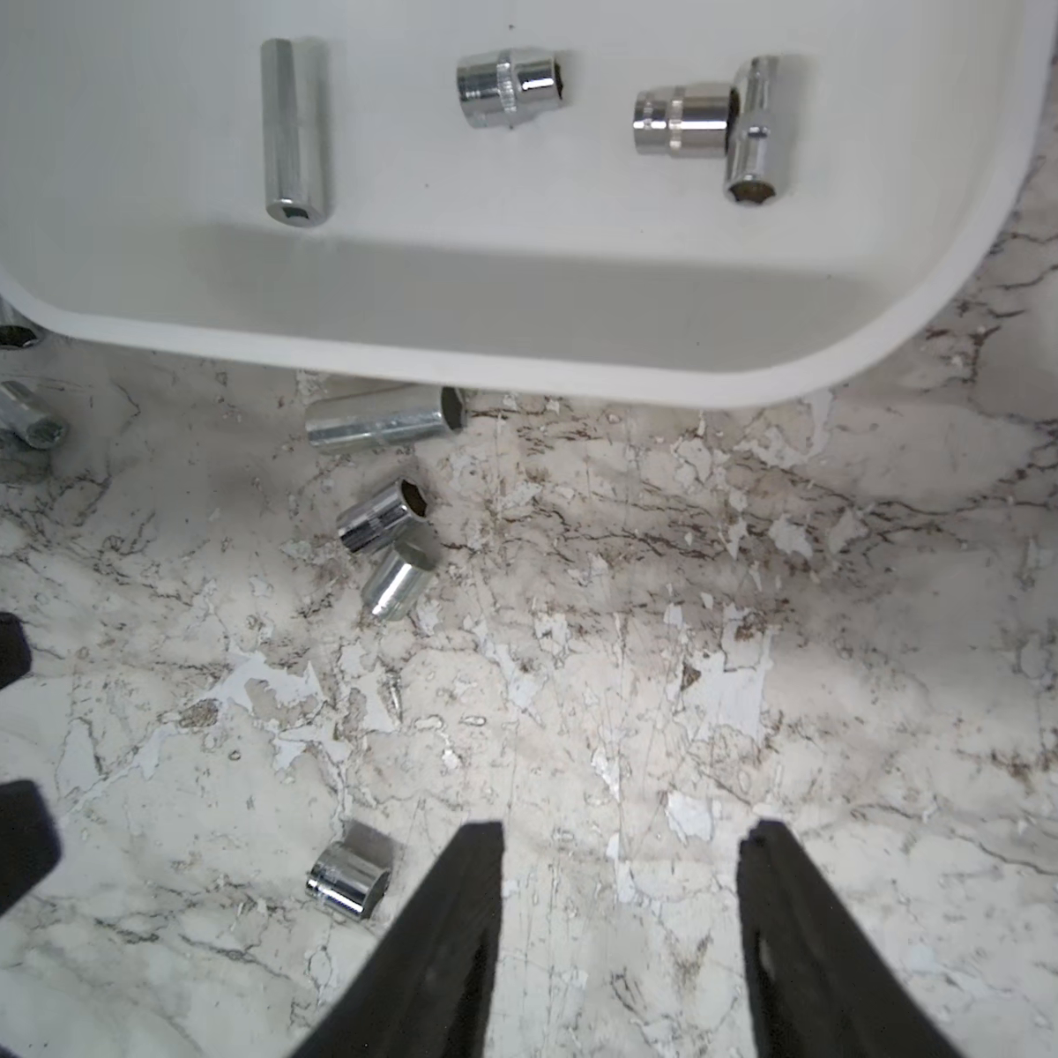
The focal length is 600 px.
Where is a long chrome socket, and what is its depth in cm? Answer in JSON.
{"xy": [392, 416], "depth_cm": 18.1}
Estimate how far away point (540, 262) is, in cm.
18.1
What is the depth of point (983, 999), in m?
0.160
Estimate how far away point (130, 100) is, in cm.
18.3
